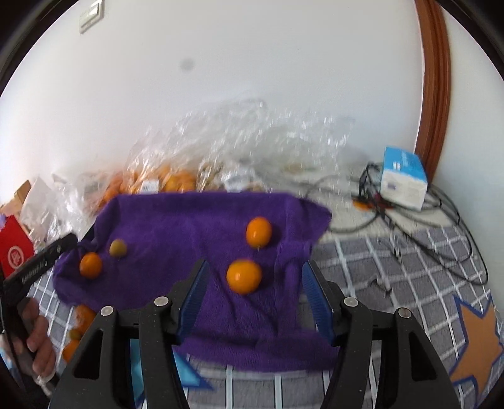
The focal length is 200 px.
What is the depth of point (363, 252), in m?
0.209
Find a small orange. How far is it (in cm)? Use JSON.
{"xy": [260, 230], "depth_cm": 22.5}
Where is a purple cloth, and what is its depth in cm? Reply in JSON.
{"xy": [252, 331], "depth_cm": 15.6}
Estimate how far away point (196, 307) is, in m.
0.082
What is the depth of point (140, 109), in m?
0.328
